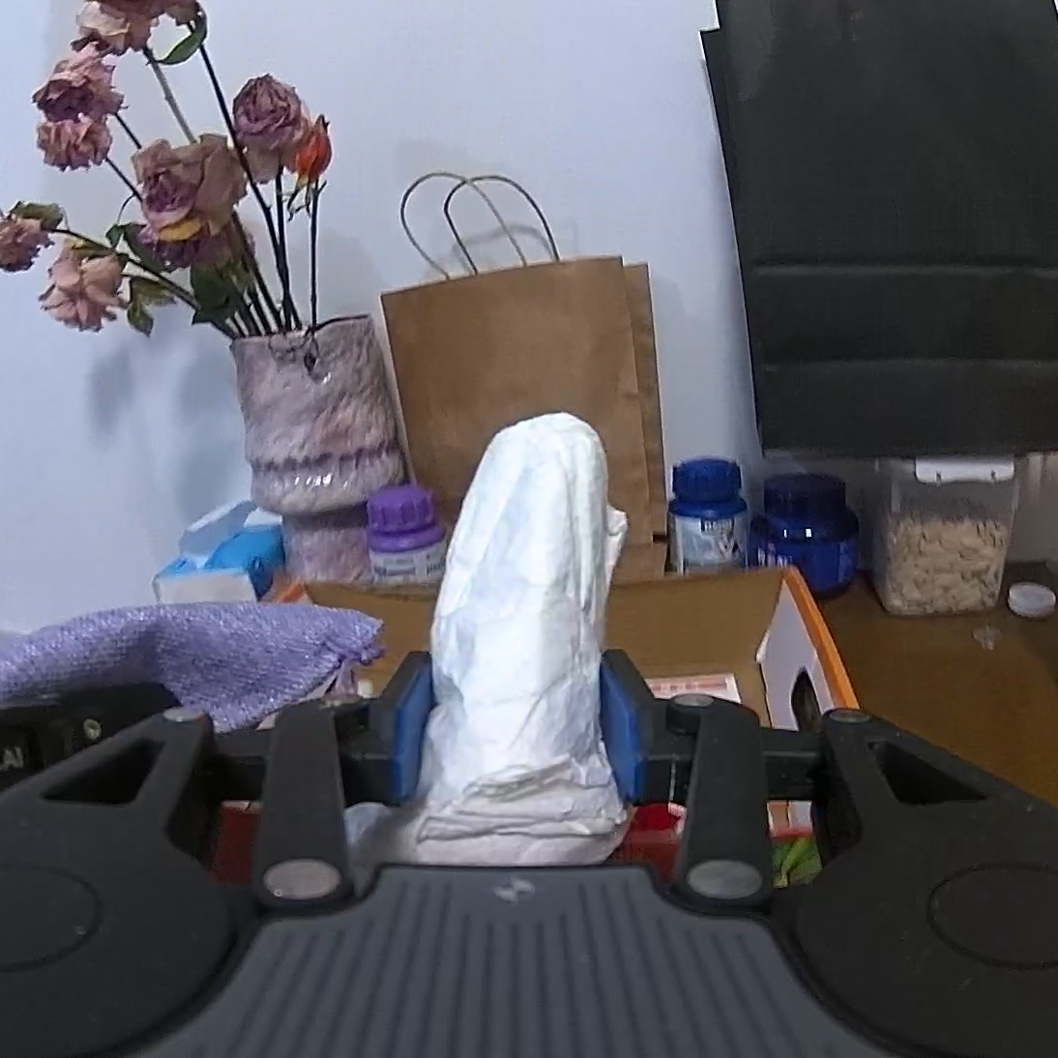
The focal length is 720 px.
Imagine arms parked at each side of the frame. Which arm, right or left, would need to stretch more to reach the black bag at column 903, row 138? left
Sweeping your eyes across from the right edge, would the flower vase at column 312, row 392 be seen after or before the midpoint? after
